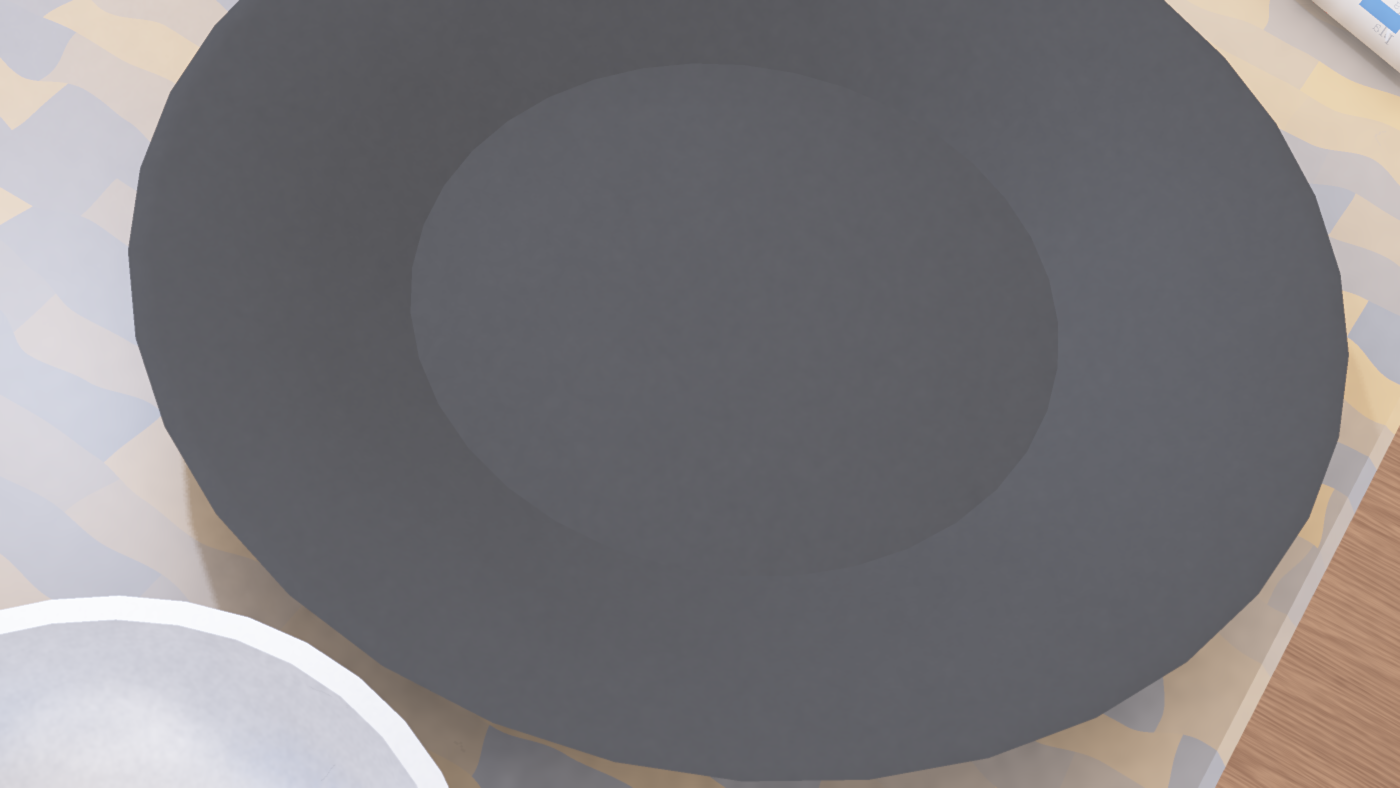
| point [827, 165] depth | 0.299 m. |
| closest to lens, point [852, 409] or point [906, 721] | Point [906, 721]. |
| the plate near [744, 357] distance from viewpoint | 0.275 m. |
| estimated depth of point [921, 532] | 0.261 m. |
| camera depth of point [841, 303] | 0.283 m. |
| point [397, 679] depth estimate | 0.245 m. |
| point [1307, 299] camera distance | 0.272 m. |
